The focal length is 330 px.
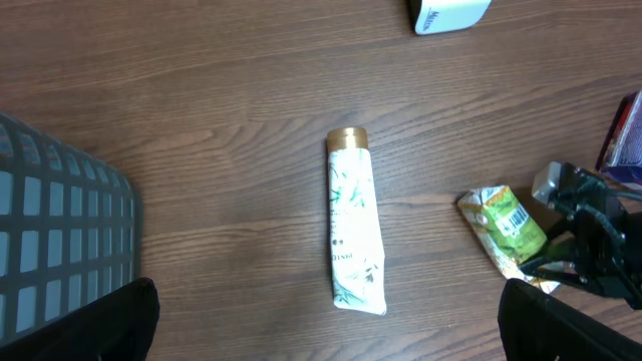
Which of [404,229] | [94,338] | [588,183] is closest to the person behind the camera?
[94,338]

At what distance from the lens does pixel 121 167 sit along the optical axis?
402mm

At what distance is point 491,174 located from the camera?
1.351ft

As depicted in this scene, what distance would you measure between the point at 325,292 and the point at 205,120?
0.852 ft

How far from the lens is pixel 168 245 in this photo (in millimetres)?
392

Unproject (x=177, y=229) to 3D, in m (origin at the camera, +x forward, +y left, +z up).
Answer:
(0.394, 0.177, -0.057)

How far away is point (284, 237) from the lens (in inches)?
15.58

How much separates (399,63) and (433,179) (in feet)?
0.522

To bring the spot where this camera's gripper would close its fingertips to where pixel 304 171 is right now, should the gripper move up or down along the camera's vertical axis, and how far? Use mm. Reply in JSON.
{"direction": "up", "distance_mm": 46}

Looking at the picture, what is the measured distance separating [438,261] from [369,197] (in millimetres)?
123

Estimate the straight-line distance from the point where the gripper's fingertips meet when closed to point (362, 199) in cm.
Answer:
27.1

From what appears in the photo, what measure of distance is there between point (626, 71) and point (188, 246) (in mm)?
616

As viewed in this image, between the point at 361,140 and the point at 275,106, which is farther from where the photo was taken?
the point at 275,106

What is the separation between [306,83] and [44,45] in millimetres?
345

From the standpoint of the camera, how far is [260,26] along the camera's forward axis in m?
0.430

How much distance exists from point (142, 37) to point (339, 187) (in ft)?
1.074

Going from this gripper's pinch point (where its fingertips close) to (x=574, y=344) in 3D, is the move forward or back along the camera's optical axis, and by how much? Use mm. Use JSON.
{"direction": "back", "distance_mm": 32}

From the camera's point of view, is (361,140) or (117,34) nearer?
(361,140)

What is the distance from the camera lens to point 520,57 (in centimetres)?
43.4

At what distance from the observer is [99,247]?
0.291 metres

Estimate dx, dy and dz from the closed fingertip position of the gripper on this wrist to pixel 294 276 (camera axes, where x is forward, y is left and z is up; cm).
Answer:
(29.5, 3.3, -7.9)

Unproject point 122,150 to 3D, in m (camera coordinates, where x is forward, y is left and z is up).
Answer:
(0.405, 0.250, 0.039)

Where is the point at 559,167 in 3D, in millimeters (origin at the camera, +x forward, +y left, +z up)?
(324, -238, 14)

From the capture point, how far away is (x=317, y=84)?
422 millimetres

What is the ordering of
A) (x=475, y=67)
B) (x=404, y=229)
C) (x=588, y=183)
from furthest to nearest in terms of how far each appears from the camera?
(x=475, y=67), (x=404, y=229), (x=588, y=183)

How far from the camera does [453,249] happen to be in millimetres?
399

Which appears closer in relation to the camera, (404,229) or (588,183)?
(588,183)
